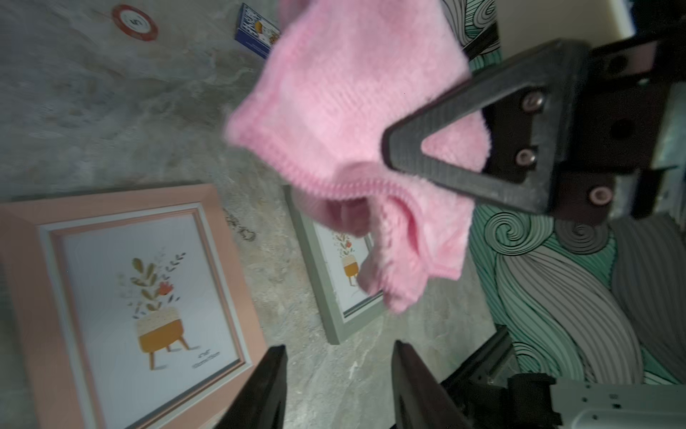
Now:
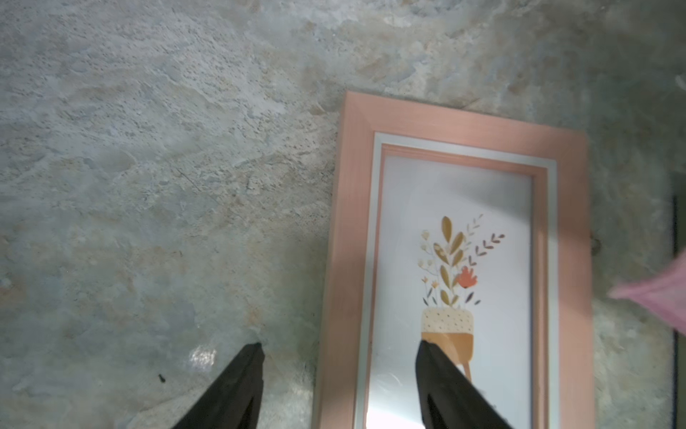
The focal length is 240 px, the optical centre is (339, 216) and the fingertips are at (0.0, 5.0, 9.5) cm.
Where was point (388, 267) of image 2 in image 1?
[89, 310]
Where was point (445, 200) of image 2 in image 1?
[129, 248]
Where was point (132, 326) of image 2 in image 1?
out of view
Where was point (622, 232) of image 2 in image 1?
[265, 223]
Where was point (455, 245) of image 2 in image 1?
[148, 272]
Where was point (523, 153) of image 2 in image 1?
[178, 204]
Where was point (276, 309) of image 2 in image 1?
out of view
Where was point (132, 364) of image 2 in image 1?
out of view
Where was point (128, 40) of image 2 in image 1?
out of view
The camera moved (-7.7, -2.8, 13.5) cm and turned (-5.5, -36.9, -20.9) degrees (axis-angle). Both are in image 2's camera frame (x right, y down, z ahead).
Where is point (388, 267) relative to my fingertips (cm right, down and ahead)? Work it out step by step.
Match in image 1: (89, 310)
Lens distortion: small
With the camera's turn undone = (89, 310) rotated by (5.5, 36.9, 20.9) degrees = (292, 218)
Parallax in x = 292 - 388 = -96 px
Pixels from centre = 292 - 339 = -47 px
Depth = (focal length · move right - pixels from centre · move ahead) / parallax = (240 · (-7.7) - (-47) · 13.5) / (-96) = (-1848 - (-634.5)) / (-96) = -1213.5 / (-96) = 12.6 cm
Right of the camera = (x - centre x) · depth / focal length = (388 - 339) · 12.6 / 240 = 2.6 cm
Down from the camera = (y - centre y) · depth / focal length = (267 - 216) · 12.6 / 240 = 2.7 cm
Offset = (right, down, depth) - fingertips = (2.6, 2.7, 12.6) - (0.0, 5.0, 9.5) = (2.6, -2.3, 3.1) cm
Would closing now pinch that exact spot? no
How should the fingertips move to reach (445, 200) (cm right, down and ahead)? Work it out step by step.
Match in image 1: (129, 248)
Lens distortion: small
With the camera's turn undone = (129, 248) rotated by (5.5, 36.9, 20.9) degrees = (324, 186)
Parallax in x = 324 - 445 = -121 px
Pixels from centre = 324 - 339 = -15 px
Depth = (focal length · move right - pixels from centre · move ahead) / parallax = (240 · (-7.7) - (-15) · 13.5) / (-121) = (-1848 - (-202.5)) / (-121) = -1645.5 / (-121) = 13.6 cm
Right of the camera = (x - centre x) · depth / focal length = (445 - 339) · 13.6 / 240 = 6.0 cm
Down from the camera = (y - centre y) · depth / focal length = (200 - 216) · 13.6 / 240 = -0.9 cm
Offset = (right, down, depth) - fingertips = (6.0, -0.9, 13.6) - (0.0, 5.0, 9.5) = (6.0, -5.9, 4.1) cm
Would closing now pinch that exact spot? no
